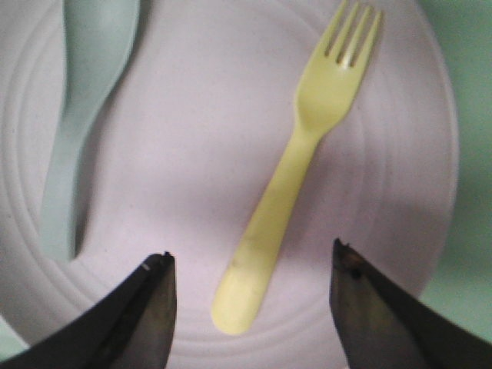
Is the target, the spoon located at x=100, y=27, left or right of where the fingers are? left
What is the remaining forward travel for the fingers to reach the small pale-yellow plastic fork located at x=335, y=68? about 8.0 centimetres
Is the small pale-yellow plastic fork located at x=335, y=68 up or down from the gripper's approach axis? up
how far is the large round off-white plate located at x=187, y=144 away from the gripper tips about 9.1 centimetres
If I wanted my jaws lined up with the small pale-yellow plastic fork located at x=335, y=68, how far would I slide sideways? right: 3.8 centimetres
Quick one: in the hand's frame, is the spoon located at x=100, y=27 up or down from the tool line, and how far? up: 7.3 centimetres
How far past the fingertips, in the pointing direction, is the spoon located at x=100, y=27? about 8.7 centimetres
